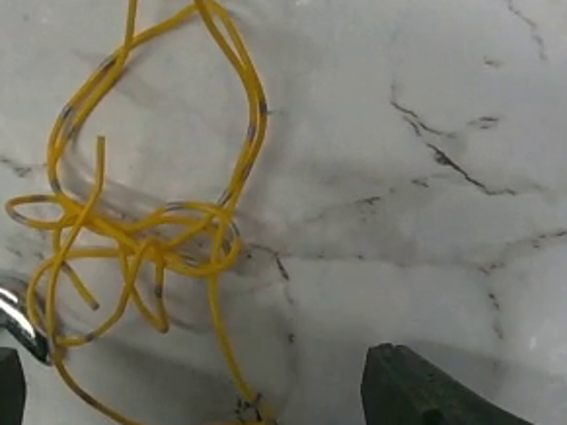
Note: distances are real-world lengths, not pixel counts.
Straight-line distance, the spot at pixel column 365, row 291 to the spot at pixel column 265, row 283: 0.020m.
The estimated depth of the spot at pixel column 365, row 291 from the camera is 0.156m.
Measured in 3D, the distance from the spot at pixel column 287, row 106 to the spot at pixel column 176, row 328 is 0.053m.
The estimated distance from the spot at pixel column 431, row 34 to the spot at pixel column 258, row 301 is 0.062m.
